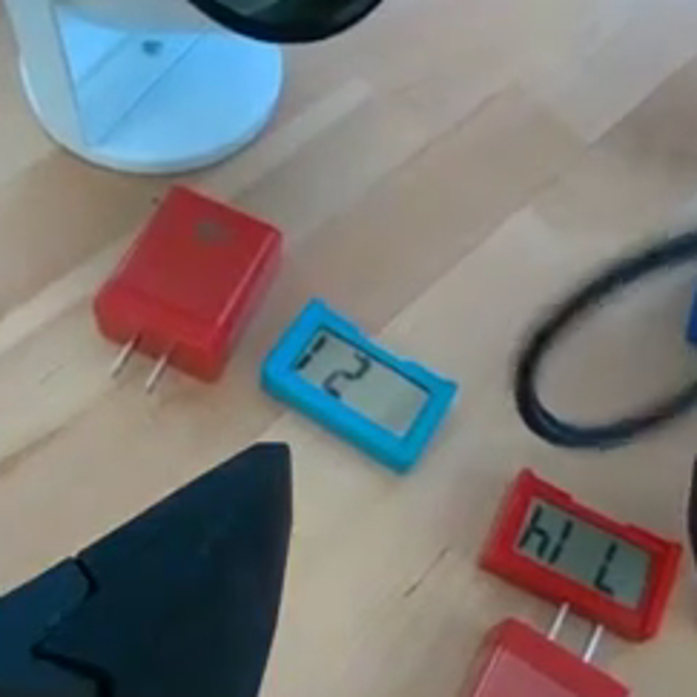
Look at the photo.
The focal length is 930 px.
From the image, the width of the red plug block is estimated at 4.7 centimeters.
